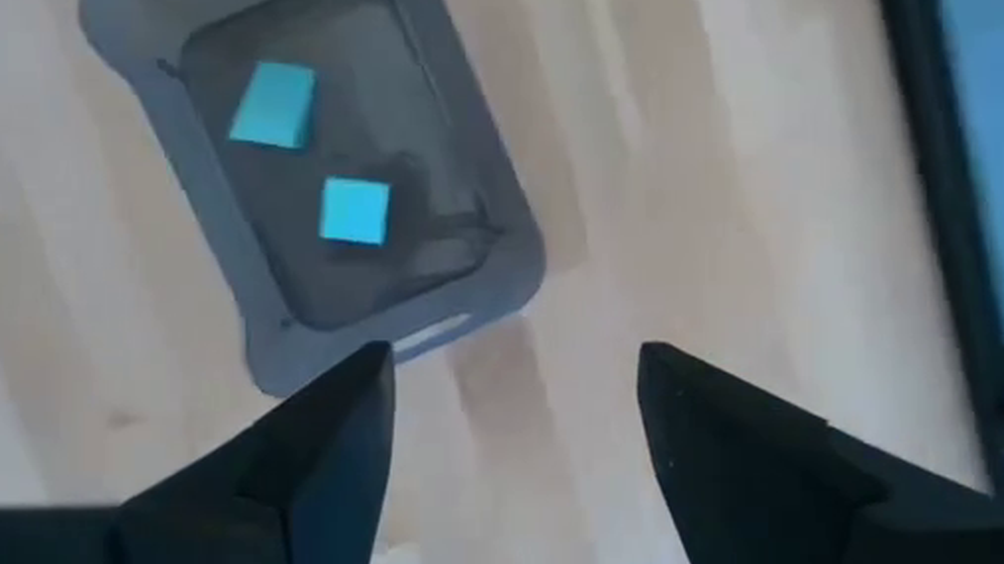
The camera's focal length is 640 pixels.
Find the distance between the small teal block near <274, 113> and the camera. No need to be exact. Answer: about 31 cm
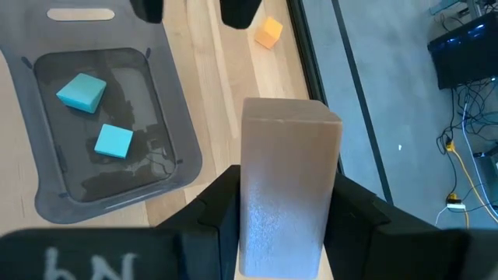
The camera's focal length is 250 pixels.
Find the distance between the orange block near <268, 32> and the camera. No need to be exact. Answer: about 40 cm
